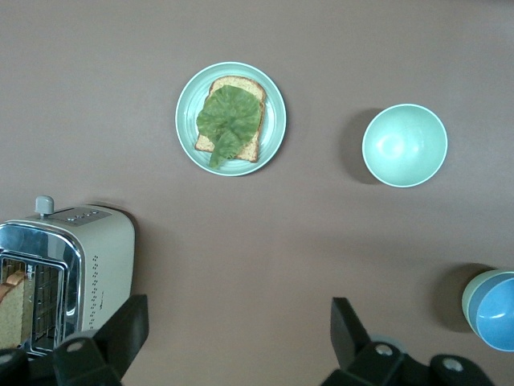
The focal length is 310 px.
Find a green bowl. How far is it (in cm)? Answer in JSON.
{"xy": [405, 140], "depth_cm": 54.6}
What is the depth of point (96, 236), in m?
0.490
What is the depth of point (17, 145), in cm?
61.9
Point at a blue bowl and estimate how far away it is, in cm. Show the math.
Position in the image: (495, 323)
Edge pixels: (490, 278), (490, 346)
Apparent size = 346 - 278 = 68 px
Real size: about 11.9 cm
Depth = focal length * real size / apparent size = 310 * 11.9 / 68 = 54.2 cm
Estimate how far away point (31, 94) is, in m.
0.603
